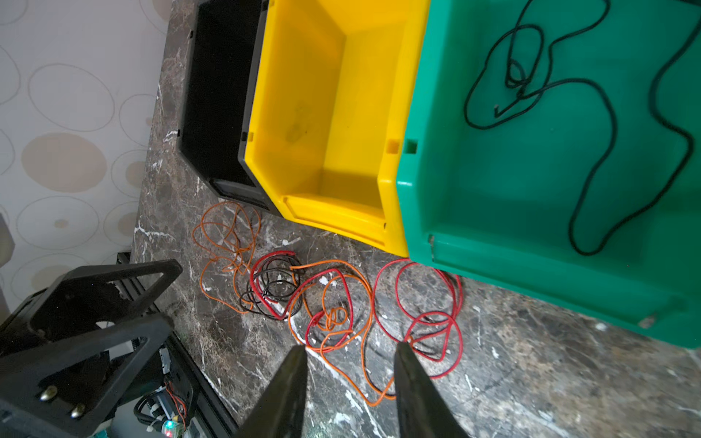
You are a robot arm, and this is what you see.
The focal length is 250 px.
**Question:** Which side of the image centre has room free of the green plastic bin at (490,187), left or right?
**Answer:** Left

**Question:** Turned upside down by a half turn, would the image show the green plastic bin at (490,187) in its left half?
**Answer:** Yes

